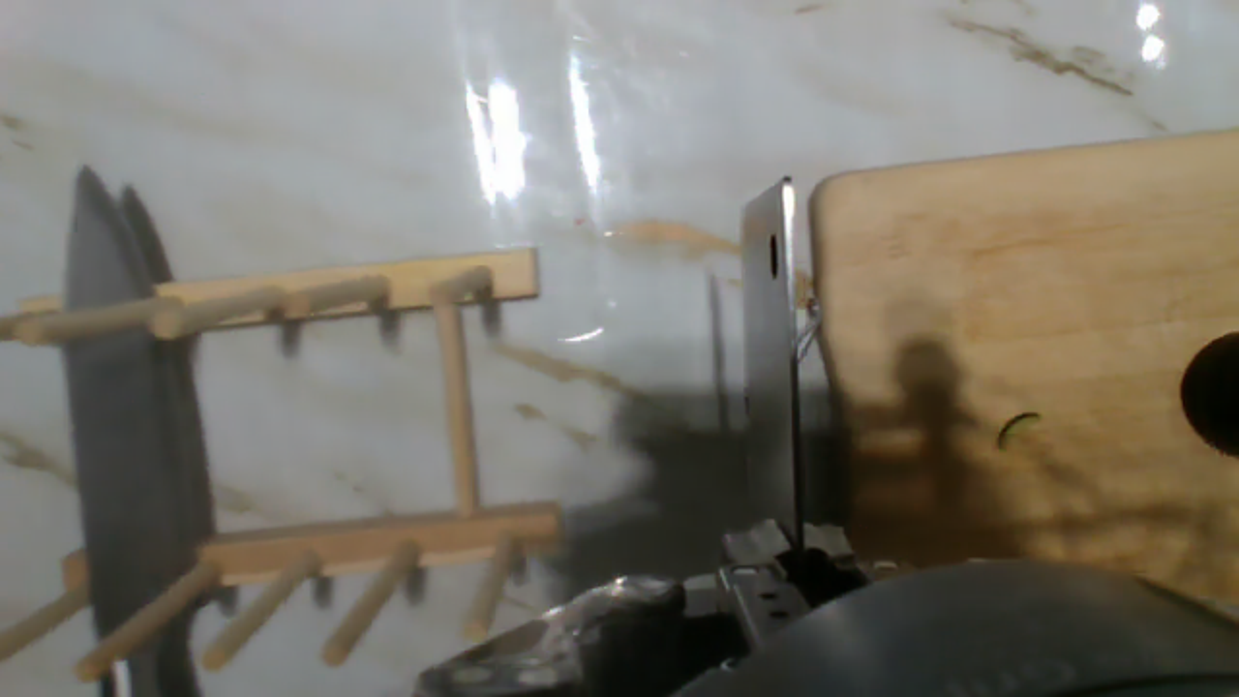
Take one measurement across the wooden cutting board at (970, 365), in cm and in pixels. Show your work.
True size ≈ 15.3 cm
Edges: (837, 365), (1187, 365)
Size in pixels = 1187 − 837 = 350 px
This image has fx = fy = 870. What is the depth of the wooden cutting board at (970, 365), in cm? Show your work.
Depth = focal length × true size ÷ size in pixels = 870 × 15.3 ÷ 350 = 38.0 cm
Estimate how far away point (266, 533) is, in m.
0.388
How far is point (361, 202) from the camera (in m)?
0.379
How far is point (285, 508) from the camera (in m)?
0.392
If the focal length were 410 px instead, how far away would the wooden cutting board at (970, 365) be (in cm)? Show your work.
Depth = focal length × true size ÷ size in pixels = 410 × 15.3 ÷ 350 = 17.9 cm
